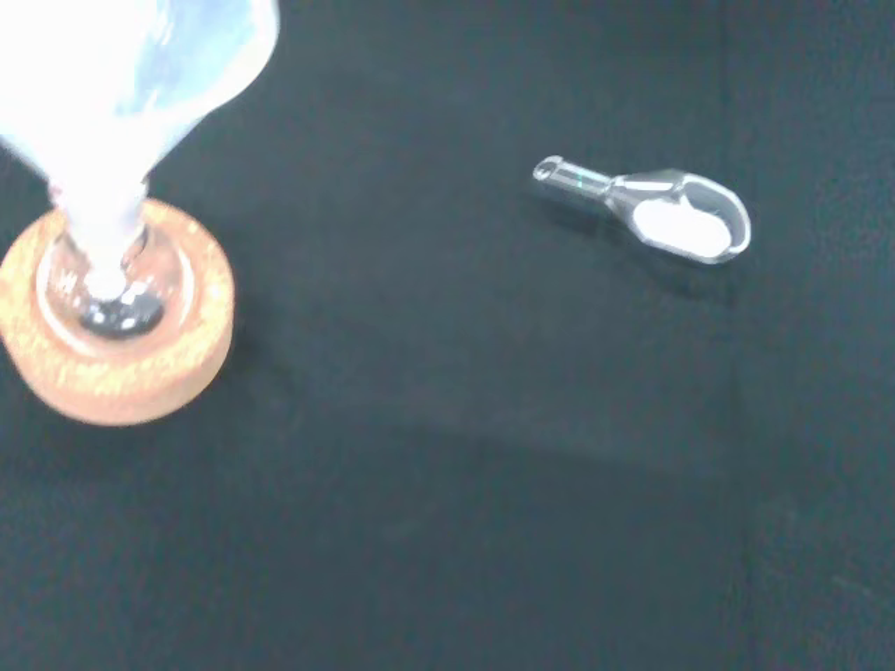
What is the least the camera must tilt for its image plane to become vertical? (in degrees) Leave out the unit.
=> 62
